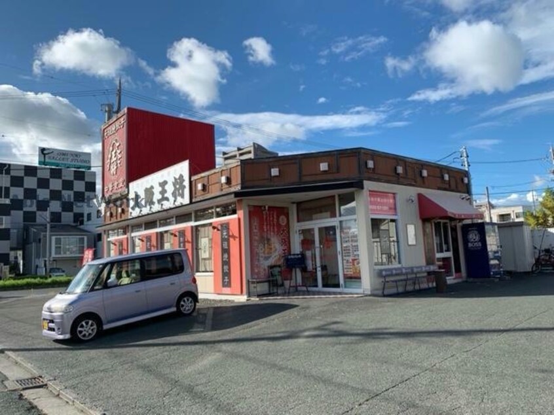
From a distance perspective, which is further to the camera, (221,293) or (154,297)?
(221,293)

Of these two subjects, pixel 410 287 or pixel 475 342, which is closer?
pixel 475 342

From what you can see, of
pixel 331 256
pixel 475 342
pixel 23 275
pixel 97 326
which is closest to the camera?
pixel 475 342

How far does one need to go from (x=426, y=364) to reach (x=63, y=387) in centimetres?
496

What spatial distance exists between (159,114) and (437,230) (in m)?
13.8

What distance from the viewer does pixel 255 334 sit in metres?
8.38

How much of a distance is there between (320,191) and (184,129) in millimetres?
11239

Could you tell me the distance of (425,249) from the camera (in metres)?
15.1

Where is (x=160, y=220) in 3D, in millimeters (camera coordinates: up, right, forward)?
(-569, -4954, 18688)

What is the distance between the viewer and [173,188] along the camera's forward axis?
1703 centimetres

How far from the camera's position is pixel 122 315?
32.3ft

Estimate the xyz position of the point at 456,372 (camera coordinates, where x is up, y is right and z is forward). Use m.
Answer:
(-1.97, 2.14, 5.27)

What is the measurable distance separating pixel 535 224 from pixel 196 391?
36.3 metres

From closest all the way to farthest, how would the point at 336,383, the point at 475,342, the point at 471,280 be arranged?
the point at 336,383
the point at 475,342
the point at 471,280

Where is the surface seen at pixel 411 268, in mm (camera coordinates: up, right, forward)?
(-1896, 4168, 13656)

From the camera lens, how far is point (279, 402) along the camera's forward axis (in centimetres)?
484

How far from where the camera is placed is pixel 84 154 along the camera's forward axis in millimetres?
34188

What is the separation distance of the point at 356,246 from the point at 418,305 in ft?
10.2

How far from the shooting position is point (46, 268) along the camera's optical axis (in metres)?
45.8

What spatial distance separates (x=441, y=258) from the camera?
52.1 ft

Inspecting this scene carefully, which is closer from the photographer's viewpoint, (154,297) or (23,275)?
(154,297)

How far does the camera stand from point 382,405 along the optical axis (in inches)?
177

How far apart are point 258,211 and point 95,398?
8921mm
